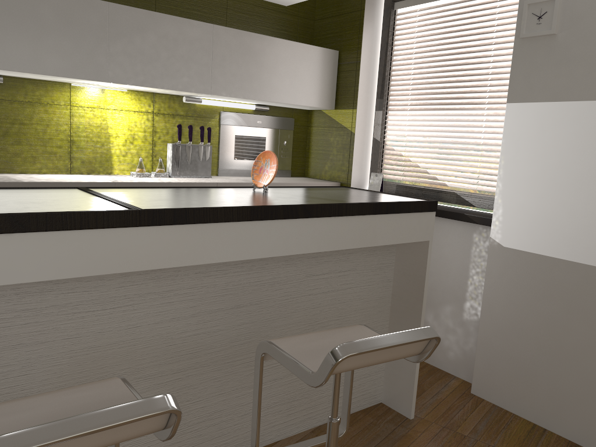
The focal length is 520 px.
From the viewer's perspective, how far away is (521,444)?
2489 millimetres

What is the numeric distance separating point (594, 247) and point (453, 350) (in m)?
1.12

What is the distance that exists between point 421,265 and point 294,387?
2.80 ft

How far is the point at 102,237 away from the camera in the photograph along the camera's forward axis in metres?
1.54

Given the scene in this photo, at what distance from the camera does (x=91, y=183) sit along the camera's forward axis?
280 centimetres

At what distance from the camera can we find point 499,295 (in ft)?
9.25

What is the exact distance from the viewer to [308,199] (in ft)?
7.23

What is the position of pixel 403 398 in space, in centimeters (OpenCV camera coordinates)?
(55, 91, 269)

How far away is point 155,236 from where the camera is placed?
164cm

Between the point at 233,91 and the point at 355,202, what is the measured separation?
1.55m

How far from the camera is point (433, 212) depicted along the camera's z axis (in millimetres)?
2491

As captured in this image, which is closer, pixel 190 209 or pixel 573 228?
pixel 190 209

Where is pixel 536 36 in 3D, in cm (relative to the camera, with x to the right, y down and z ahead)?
(119, -93, 257)

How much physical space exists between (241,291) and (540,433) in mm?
1714

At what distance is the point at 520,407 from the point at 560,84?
1.67 metres

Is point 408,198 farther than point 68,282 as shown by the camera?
Yes

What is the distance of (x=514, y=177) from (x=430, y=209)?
0.59 m

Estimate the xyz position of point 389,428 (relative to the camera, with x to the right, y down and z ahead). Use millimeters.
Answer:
(455, 1015, 2560)

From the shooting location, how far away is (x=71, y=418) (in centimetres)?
93

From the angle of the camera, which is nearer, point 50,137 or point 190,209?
point 190,209

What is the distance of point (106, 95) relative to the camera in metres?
3.22

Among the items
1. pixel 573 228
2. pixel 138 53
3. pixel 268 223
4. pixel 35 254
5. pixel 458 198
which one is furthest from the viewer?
pixel 458 198

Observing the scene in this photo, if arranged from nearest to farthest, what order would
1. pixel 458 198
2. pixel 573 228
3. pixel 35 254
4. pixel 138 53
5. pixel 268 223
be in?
pixel 35 254
pixel 268 223
pixel 573 228
pixel 138 53
pixel 458 198
